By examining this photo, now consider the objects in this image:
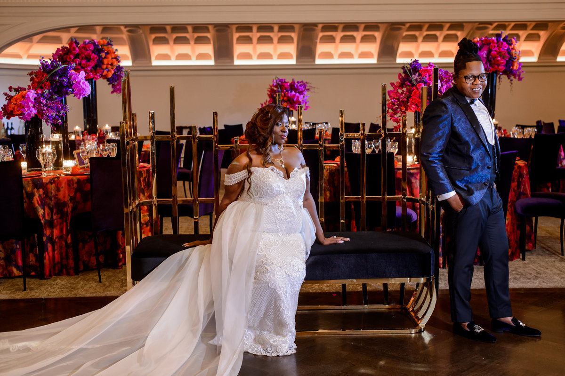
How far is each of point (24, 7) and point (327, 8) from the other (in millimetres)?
5324

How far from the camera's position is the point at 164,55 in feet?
40.8

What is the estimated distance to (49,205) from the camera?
15.7 ft

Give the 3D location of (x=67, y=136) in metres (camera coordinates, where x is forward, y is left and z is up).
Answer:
(5.71, 2.29, 0.55)

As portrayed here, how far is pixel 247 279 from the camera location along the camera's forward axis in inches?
122

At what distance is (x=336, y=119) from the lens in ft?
41.9

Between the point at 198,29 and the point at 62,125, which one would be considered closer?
the point at 62,125

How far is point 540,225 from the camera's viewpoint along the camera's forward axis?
269 inches

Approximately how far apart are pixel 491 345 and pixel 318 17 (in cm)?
773

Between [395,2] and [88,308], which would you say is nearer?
[88,308]

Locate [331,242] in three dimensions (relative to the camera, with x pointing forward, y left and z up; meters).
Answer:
(3.50, -0.32, -0.36)

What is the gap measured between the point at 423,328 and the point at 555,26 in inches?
422

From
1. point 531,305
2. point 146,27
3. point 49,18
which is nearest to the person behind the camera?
point 531,305

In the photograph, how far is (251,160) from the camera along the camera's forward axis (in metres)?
3.35

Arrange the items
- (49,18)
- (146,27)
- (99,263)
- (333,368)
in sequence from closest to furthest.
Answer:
(333,368) < (99,263) < (49,18) < (146,27)

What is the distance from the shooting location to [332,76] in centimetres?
1263

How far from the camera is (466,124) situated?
3.25 m

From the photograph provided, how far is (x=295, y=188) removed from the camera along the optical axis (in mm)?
3373

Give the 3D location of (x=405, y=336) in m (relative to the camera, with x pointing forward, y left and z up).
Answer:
(3.42, -0.79, -0.95)

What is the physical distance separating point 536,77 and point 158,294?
1223cm

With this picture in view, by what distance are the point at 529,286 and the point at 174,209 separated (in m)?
2.94

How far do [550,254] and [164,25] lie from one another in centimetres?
750

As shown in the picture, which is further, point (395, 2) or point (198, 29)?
point (198, 29)
